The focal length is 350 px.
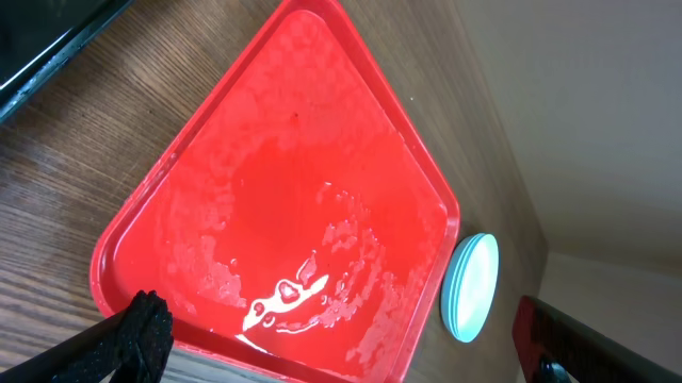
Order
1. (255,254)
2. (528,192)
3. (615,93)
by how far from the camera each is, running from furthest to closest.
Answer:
(528,192) > (615,93) > (255,254)

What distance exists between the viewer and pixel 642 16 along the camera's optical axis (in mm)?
400

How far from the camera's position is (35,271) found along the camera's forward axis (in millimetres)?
186

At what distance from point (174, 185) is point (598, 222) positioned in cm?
92.1

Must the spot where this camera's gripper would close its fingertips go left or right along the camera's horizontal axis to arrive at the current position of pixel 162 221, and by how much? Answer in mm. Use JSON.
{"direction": "left", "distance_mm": 118}

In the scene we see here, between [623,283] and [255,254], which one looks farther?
[623,283]

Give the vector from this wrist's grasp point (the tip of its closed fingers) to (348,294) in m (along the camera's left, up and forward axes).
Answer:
(-0.009, -0.076, 0.279)

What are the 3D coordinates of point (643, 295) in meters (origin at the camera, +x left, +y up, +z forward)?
(-0.750, -0.256, 0.851)

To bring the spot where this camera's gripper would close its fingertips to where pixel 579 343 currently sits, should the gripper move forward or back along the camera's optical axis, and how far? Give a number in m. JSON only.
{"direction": "back", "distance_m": 0.027}

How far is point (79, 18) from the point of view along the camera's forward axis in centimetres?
17.9

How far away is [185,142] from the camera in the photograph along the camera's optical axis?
0.227 metres

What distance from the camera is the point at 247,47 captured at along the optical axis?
245 millimetres

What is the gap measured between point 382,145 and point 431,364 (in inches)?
14.58

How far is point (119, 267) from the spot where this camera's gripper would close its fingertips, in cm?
18.0

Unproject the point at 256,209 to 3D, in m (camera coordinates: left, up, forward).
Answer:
(0.069, -0.013, 0.279)

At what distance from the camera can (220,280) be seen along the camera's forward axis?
0.864 ft

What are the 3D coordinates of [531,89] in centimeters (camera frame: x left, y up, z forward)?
(-30.9, 16.8, 56.0)

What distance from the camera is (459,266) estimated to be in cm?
53.5

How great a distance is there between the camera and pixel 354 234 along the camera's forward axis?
1.219ft

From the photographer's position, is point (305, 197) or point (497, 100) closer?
point (305, 197)

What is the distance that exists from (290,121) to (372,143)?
4.41 inches

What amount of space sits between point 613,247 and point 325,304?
87.9 cm

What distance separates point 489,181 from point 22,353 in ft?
2.121

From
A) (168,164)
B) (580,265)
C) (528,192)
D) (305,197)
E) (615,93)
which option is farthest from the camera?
(580,265)

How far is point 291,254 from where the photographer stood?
312mm

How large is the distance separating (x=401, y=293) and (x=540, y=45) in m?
0.400

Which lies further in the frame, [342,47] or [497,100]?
[497,100]
